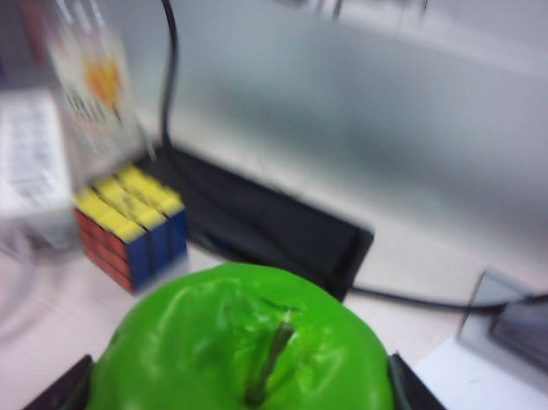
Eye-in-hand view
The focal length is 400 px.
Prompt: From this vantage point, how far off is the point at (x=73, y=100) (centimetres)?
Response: 38.5 centimetres or so.

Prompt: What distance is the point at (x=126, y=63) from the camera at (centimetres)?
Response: It's 38.4 centimetres away.

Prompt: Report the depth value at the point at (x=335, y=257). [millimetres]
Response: I'd say 357 millimetres.

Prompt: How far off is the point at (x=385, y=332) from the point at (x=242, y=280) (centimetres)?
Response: Roughly 24.0 centimetres.

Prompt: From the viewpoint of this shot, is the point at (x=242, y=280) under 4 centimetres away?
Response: no

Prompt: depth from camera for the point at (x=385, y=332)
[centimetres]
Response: About 31.1 centimetres.

